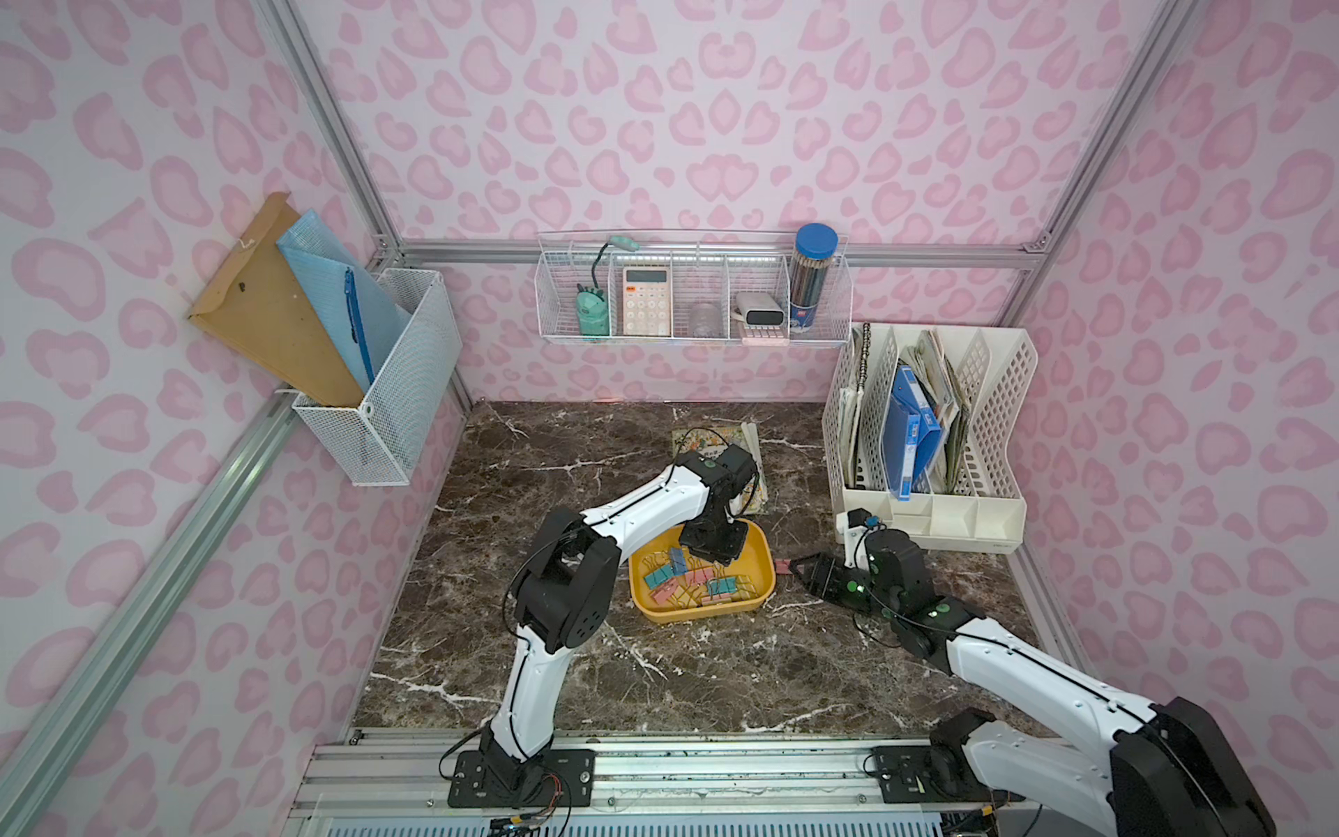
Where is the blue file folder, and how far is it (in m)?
(911, 436), 0.883 m
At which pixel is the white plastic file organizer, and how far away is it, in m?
(920, 438), 0.885 m
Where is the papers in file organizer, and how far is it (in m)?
(926, 361), 0.968 m
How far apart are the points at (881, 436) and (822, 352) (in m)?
0.251
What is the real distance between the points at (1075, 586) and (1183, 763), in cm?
55.1
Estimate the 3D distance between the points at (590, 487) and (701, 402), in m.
0.341
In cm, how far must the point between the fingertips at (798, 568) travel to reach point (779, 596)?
10.4
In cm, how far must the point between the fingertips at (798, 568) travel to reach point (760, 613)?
12.0
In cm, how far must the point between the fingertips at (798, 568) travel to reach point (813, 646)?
14.2
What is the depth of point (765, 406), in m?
1.229
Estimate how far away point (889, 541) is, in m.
0.673
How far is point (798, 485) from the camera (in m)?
1.079
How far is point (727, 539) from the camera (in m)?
0.828
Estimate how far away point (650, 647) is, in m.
0.872
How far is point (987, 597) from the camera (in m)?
0.921
